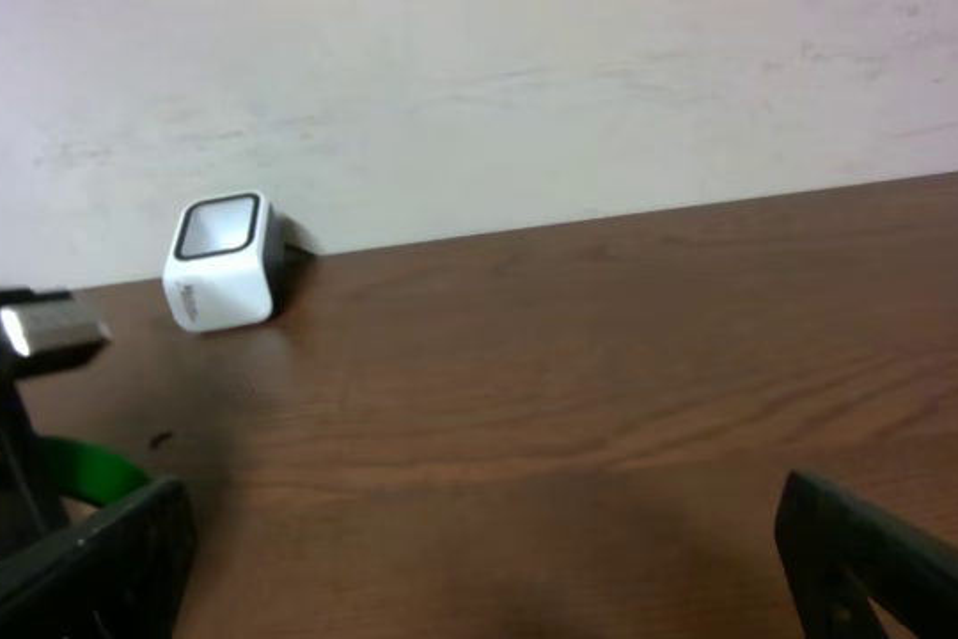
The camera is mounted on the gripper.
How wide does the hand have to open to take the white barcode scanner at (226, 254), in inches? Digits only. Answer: 4.0
